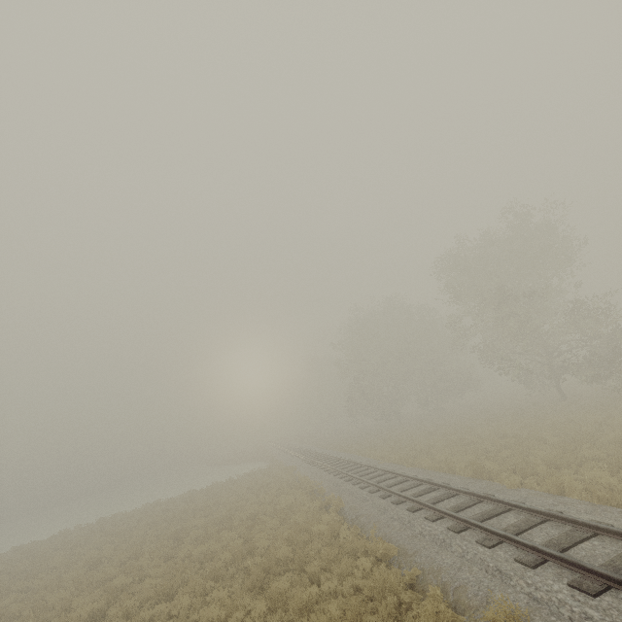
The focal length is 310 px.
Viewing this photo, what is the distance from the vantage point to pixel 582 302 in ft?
75.5

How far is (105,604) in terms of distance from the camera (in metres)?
10.8

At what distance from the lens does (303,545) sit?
11.5 m

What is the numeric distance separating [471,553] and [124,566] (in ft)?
45.5

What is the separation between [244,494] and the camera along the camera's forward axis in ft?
77.9

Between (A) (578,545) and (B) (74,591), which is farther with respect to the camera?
(B) (74,591)

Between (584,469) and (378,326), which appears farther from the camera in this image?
(378,326)

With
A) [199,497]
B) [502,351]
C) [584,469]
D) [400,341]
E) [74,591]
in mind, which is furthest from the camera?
[400,341]

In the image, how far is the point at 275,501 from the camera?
18719mm

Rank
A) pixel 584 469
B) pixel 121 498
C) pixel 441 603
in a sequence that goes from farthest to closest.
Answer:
pixel 121 498 → pixel 584 469 → pixel 441 603

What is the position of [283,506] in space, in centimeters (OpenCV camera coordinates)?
(-151, 1066, 1692)

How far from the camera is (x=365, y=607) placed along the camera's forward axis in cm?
732

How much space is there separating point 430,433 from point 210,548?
21391 mm

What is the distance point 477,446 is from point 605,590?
15154 mm

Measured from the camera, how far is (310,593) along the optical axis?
8.64 m

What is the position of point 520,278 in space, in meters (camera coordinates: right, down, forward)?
(18.98, -2.95, 28.19)

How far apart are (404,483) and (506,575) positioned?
833 cm

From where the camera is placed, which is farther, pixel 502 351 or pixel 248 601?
pixel 502 351
